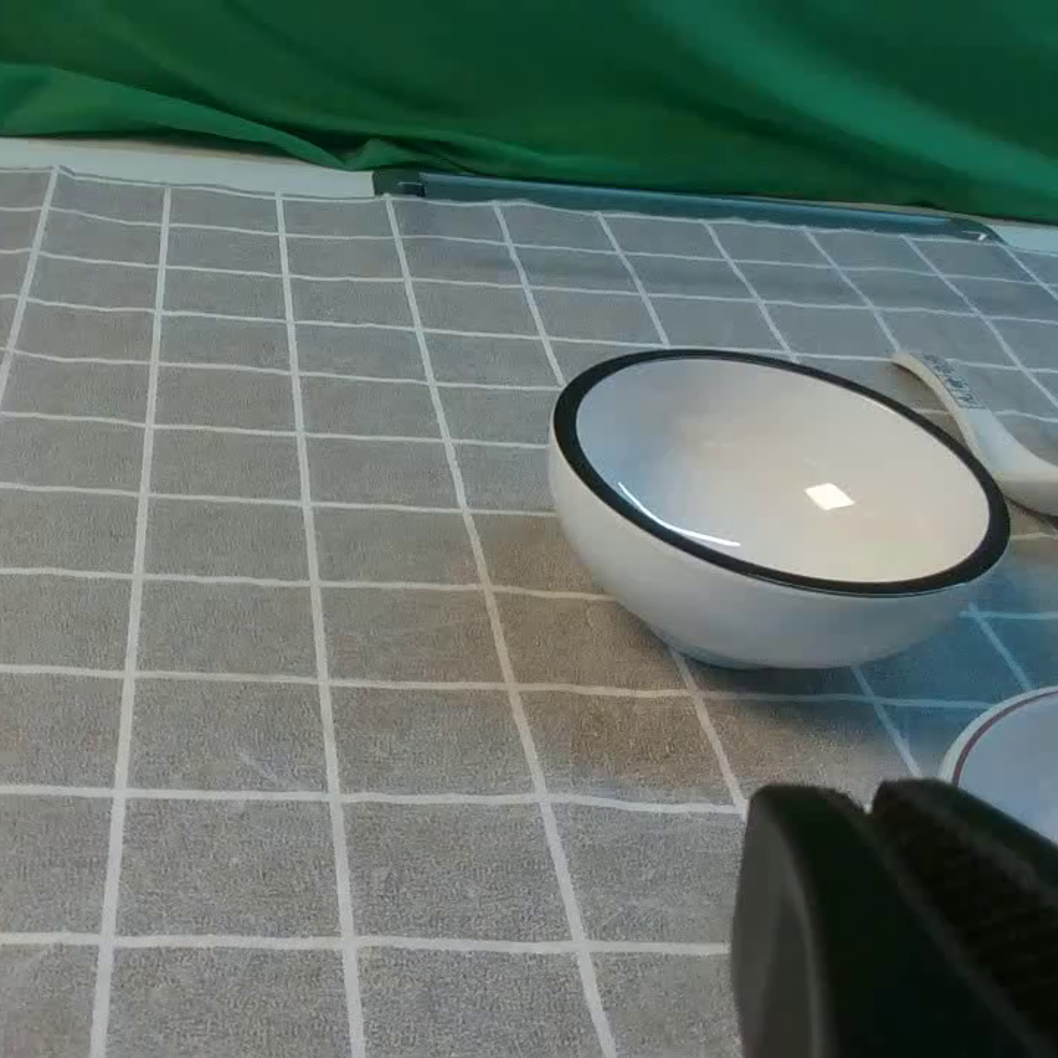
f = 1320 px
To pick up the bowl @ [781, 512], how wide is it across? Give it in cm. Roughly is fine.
11cm

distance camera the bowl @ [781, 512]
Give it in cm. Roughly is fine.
37cm

